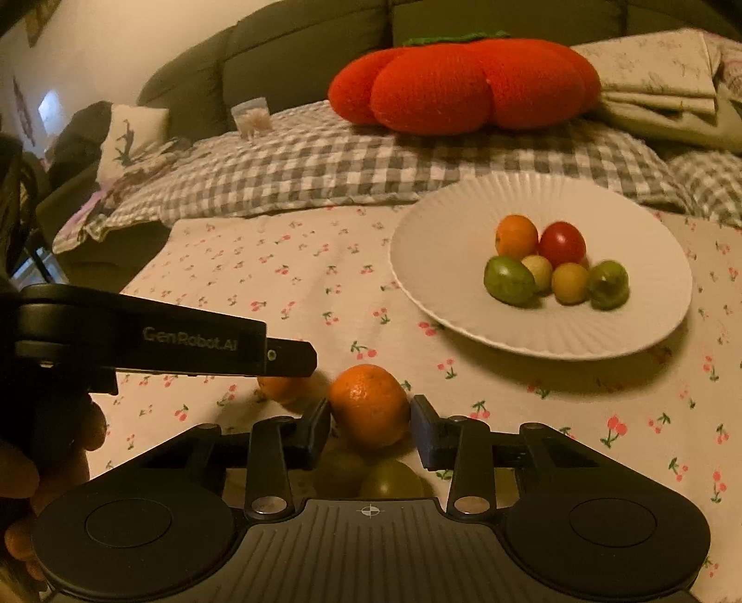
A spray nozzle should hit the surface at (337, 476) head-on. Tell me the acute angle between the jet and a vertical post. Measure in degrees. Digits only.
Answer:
27
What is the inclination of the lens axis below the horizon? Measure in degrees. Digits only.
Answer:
40
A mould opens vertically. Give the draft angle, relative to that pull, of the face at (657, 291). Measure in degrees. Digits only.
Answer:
62
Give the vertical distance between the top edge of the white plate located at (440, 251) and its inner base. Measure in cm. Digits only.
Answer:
3.7
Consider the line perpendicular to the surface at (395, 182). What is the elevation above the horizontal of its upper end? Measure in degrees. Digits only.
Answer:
50
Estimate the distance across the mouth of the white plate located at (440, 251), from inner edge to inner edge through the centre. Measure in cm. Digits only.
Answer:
19.6
